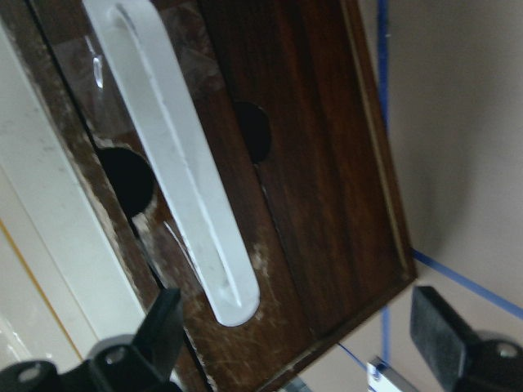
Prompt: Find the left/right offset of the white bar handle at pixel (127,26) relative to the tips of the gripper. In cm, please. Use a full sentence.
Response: Compared with the fingertips, the white bar handle at pixel (127,26) sits off to the side by 7.4 cm left.

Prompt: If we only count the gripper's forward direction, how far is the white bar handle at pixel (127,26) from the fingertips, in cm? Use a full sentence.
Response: The along-axis distance from the fingertips to the white bar handle at pixel (127,26) works out to 3.0 cm.

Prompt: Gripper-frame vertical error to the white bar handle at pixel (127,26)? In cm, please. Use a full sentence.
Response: The up/down move of the end effector in its own frame that lines it up with the white bar handle at pixel (127,26) is 10.8 cm up.

